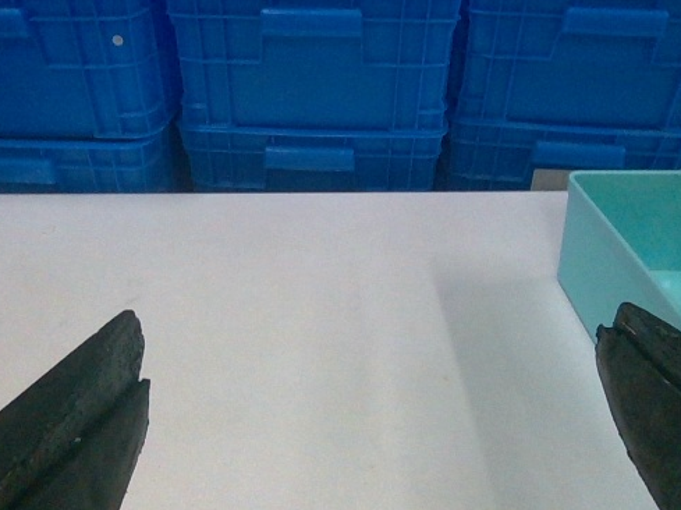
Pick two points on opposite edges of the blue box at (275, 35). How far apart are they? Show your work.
Actual span ≈ 28.5 cm
Opposite edges: (177, 35), (450, 35)
Span in the image = 450 - 177 = 273 px
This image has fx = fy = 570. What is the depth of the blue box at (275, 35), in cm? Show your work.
Distance from the camera = focal length · actual span / span in the image = 570 · 28.5 / 273 = 59.5 cm
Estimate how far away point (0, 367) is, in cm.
40.8
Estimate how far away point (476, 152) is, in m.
0.689
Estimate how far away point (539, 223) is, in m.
0.571
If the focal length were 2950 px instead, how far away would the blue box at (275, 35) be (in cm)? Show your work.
Distance from the camera = focal length · actual span / span in the image = 2950 · 28.5 / 273 = 308.0 cm
